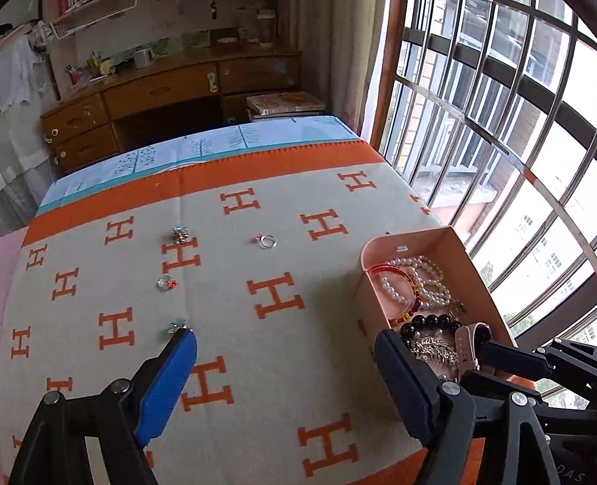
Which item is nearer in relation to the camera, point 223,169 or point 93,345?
point 93,345

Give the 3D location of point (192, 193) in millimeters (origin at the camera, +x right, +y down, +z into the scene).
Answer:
(-150, -72, 354)

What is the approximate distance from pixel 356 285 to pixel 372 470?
0.566 ft

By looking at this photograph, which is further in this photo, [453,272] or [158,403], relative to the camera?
[453,272]

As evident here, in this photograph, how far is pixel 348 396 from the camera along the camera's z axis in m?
0.197

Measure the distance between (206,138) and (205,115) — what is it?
31.19 inches

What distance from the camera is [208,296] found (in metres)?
0.252

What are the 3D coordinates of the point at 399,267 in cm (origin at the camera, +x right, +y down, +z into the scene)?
(11.4, 2.6, 28.4)

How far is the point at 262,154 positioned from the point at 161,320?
0.305 meters

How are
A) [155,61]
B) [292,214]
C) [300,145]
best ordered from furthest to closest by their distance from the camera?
[155,61] → [300,145] → [292,214]

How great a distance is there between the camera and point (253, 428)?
0.175 meters

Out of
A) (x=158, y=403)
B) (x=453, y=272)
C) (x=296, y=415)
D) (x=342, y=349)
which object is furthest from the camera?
(x=453, y=272)

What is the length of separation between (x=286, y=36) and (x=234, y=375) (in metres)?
1.387

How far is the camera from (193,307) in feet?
0.797

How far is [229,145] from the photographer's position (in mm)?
449

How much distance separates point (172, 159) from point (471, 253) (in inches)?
31.10

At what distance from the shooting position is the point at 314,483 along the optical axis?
5.70 inches

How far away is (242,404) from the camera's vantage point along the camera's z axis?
0.187 m

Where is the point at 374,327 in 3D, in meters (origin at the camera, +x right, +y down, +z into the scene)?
(0.067, 0.073, 0.218)

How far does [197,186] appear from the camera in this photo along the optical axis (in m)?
0.364

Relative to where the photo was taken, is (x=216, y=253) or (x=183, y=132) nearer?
(x=216, y=253)

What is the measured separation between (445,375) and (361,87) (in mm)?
728

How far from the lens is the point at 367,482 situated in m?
0.145
